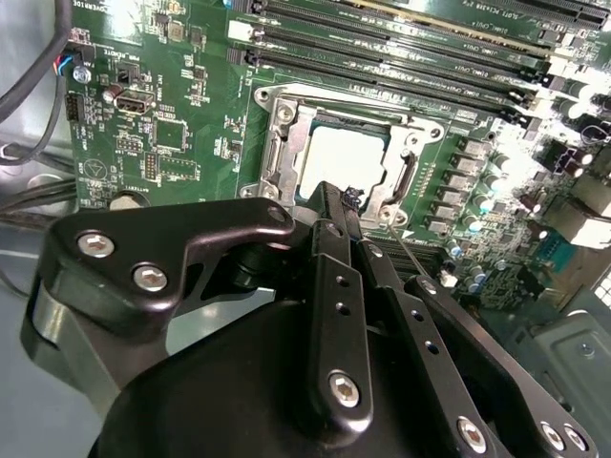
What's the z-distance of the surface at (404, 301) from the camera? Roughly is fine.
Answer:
Approximately 97 mm.
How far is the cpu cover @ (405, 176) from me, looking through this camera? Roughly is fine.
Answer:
Approximately 213 mm.
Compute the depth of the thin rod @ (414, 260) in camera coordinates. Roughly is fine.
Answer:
Approximately 244 mm.
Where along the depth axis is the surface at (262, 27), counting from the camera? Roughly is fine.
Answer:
Approximately 169 mm.
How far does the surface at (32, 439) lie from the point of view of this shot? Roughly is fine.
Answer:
Approximately 151 mm.
